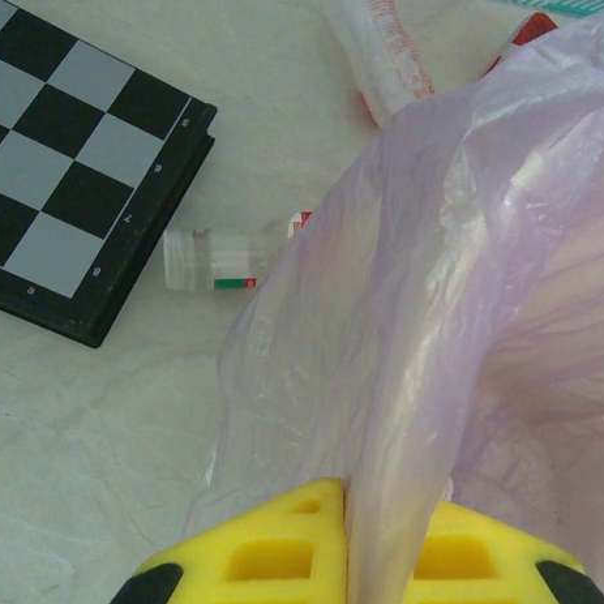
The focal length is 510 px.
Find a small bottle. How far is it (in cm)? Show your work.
Position in the image: (211, 257)
Opposite edges: (235, 230), (243, 287)
Apparent span = √((243 - 235)² + (287 - 230)²) = 58 px
Actual span ≈ 3.8 cm
Distance = focal length × actual span / apparent span = 510 × 3.8 / 58 = 33.4 cm
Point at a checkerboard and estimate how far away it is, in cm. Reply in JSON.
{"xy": [48, 183], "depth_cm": 31.2}
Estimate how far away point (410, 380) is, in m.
0.07
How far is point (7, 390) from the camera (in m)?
0.32
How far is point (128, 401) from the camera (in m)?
0.33
